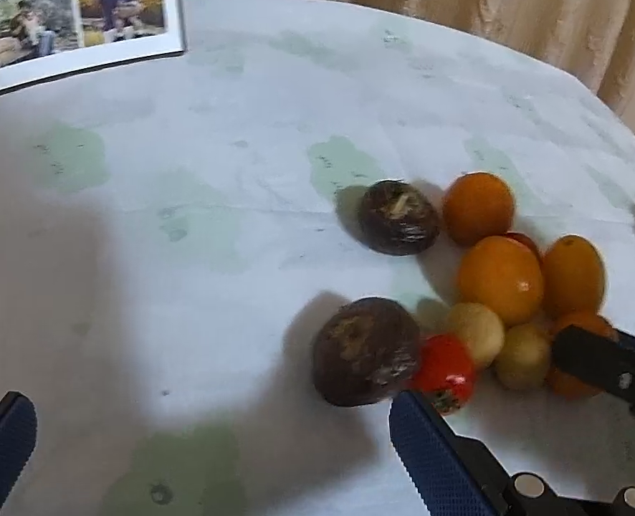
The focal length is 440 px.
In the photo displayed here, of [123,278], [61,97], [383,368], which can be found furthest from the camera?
[61,97]

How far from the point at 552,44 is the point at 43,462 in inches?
39.31

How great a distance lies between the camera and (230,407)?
140mm

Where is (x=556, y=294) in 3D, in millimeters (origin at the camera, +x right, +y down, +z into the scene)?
(119, 17, 194)

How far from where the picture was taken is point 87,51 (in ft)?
0.881

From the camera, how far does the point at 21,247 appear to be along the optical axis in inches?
6.33

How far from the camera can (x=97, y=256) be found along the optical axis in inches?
6.62

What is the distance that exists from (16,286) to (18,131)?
12.7cm

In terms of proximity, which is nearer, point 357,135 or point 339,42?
point 357,135

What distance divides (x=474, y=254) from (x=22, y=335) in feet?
0.614

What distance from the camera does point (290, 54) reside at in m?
0.346

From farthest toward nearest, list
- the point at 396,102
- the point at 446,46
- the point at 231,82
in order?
the point at 446,46 → the point at 396,102 → the point at 231,82

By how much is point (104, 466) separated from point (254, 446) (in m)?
0.049

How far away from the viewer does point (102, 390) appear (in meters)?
0.131

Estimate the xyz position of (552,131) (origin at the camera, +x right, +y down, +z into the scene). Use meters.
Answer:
(0.237, -0.120, 0.377)

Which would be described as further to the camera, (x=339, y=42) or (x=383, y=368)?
(x=339, y=42)

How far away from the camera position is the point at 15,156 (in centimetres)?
19.9

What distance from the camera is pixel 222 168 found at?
8.86 inches

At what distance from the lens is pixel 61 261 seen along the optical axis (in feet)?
0.530

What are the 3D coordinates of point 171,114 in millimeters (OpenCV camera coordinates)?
(-87, -90, 252)

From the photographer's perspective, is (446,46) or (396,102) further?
(446,46)

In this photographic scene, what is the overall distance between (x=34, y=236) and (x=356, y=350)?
146 millimetres

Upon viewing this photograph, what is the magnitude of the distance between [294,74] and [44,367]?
0.896ft
